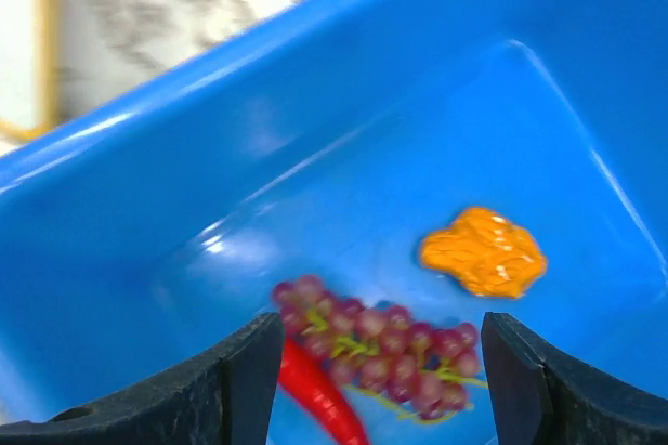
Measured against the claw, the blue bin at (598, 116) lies right.
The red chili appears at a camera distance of 28.1 centimeters.
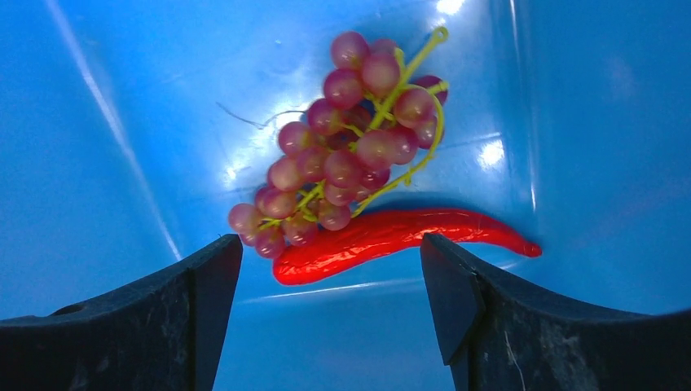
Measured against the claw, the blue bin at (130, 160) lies left.
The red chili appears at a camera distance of 19.8 centimeters.
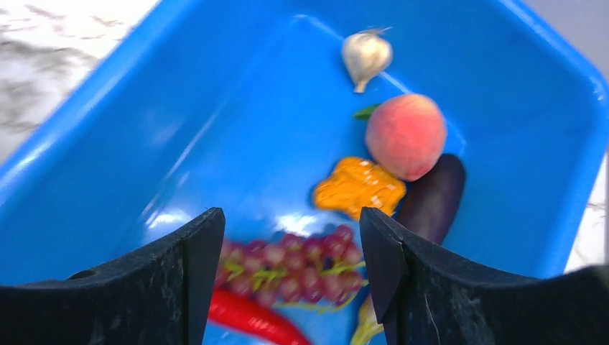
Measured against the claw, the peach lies right.
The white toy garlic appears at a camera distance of 28.9 centimeters.
